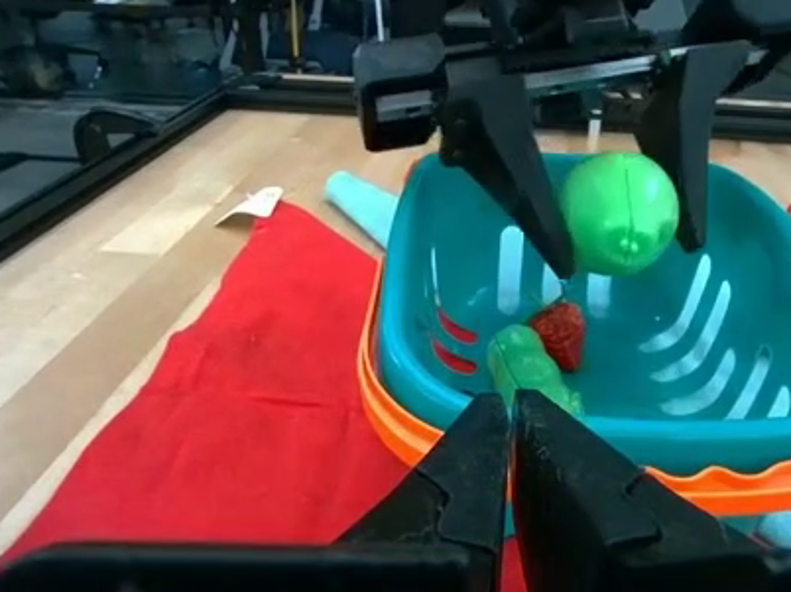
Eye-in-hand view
The basket at 727,380 is fixed in place; which horizontal direction should the red cloth at 241,457 be shifted to reach it? -> right
In comparison with the strawberry at 555,321, is the basket at 727,380 positioned left or right in the photo? -> right
Picture-wise, does getting the red cloth at 241,457 to the strawberry at 555,321 require moving it down or up? -> up
